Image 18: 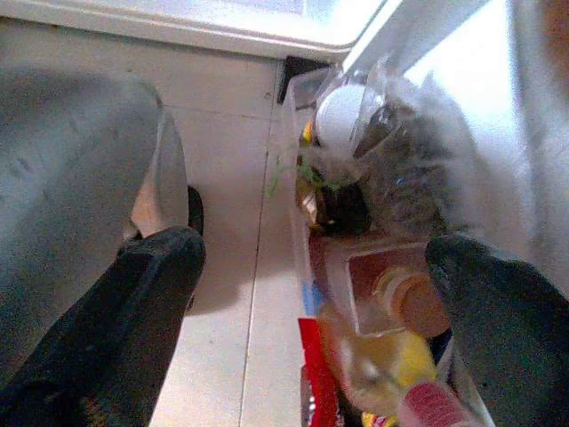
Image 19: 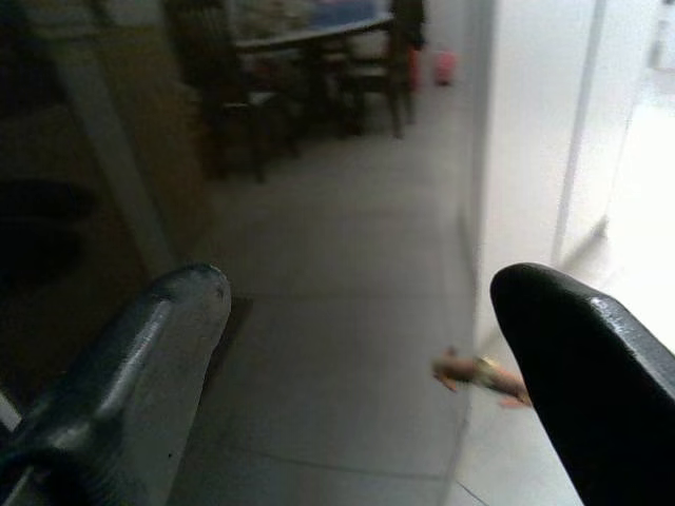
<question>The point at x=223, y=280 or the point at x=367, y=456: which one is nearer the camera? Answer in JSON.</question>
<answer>{"value": "point at x=223, y=280"}</answer>
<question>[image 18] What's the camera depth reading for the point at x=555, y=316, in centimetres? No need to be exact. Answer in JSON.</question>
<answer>{"value_cm": 6}</answer>
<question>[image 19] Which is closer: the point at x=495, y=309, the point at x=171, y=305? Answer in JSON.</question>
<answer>{"value": "point at x=171, y=305"}</answer>
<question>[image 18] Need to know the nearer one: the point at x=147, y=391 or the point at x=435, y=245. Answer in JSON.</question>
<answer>{"value": "point at x=147, y=391"}</answer>
